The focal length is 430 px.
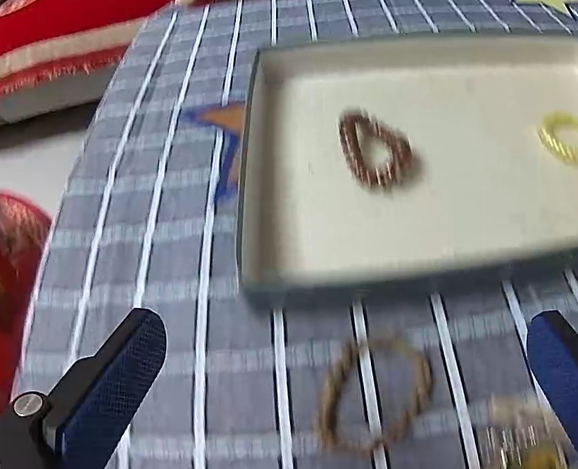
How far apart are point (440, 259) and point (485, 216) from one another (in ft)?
0.13

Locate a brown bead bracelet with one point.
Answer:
(376, 393)

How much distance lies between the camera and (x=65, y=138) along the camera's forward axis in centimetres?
122.9

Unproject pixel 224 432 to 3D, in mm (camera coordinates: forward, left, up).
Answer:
(182, 31, -90)

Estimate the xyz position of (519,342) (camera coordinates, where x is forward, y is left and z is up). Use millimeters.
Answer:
(184, -109, -55)

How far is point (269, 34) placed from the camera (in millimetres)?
394

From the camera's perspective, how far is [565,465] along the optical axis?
0.14 meters

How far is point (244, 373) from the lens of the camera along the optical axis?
198 millimetres

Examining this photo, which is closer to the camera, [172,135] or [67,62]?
[172,135]

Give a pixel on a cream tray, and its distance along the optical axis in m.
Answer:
(481, 228), 0.224 m

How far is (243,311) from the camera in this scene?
0.22m

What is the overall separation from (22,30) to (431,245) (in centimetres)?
119.4

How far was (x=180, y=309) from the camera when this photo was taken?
0.733 ft

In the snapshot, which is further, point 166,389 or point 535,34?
point 535,34

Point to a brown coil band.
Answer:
(376, 150)

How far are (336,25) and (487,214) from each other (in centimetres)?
26.2

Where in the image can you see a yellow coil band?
[574,141]

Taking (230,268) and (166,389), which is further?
(230,268)

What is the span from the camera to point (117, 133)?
0.32 meters

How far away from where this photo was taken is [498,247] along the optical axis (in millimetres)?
216

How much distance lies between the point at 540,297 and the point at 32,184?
132.0 centimetres
